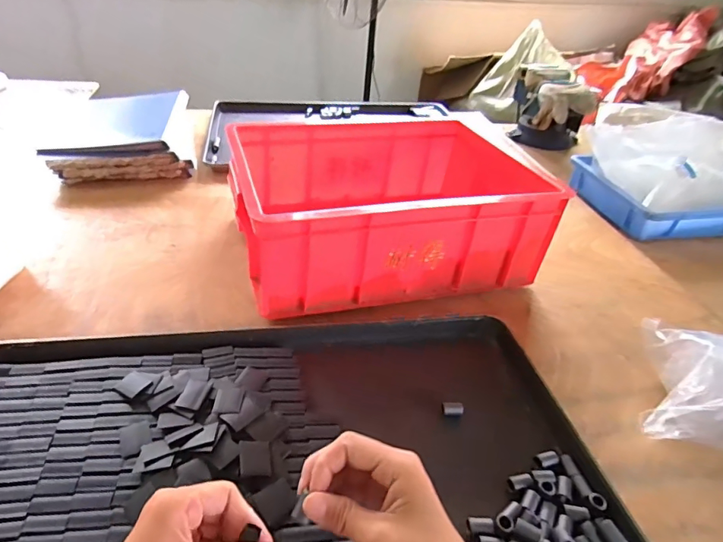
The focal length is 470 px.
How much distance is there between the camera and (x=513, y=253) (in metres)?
0.637

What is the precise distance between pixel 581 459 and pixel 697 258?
55.5cm

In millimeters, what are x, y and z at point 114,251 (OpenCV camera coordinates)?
(-362, -28, 664)

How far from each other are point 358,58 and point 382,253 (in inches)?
81.38

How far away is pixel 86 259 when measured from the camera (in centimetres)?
64.4

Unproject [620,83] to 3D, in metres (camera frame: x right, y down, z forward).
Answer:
(1.169, -0.851, 2.275)

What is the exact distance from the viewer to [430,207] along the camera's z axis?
21.88 inches

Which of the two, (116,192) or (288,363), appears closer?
(288,363)

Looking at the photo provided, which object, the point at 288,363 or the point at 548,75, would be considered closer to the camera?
the point at 288,363

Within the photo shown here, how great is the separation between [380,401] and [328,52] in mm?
2355

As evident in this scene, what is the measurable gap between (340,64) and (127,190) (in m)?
1.907

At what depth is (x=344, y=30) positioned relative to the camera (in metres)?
2.346

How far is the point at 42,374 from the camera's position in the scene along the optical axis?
46.1cm

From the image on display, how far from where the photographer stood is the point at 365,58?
2352mm

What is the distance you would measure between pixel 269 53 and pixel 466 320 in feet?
7.953

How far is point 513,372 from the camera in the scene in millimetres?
542

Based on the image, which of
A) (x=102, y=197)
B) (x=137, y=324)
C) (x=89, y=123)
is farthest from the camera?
(x=89, y=123)

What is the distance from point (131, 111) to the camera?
1.371 metres

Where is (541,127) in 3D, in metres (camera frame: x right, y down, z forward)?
(0.416, -0.334, 1.150)

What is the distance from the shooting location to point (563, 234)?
816mm

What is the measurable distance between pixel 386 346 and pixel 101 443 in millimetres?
305

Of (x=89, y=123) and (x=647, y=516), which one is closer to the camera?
(x=647, y=516)

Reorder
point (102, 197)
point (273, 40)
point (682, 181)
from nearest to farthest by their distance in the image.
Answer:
point (102, 197), point (682, 181), point (273, 40)
